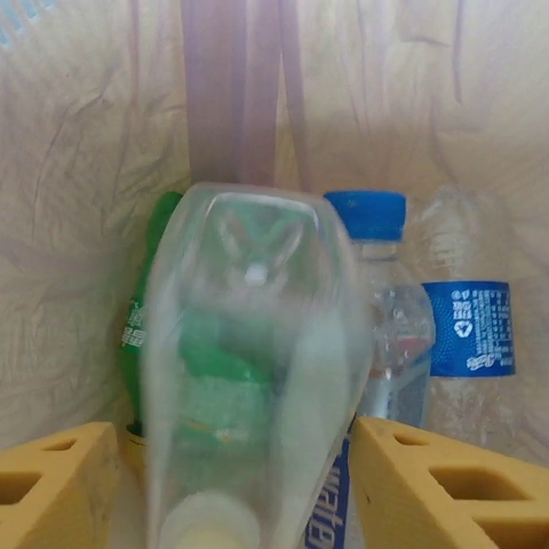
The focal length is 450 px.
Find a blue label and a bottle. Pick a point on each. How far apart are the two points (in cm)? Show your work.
Blue label: at (475, 345), depth ≈ 18.8 cm
Bottle: at (460, 254), depth ≈ 20.5 cm
Offset across the image ≈ 3.9 cm
Depth offset = 20.5 − 18.8 = 1.7 cm
Distance = √(offset across the image² + depth offset²) = √(3.9² + 1.7²) = 4.3 cm
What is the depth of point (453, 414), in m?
0.188
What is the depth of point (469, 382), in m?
0.188
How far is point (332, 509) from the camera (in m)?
0.159
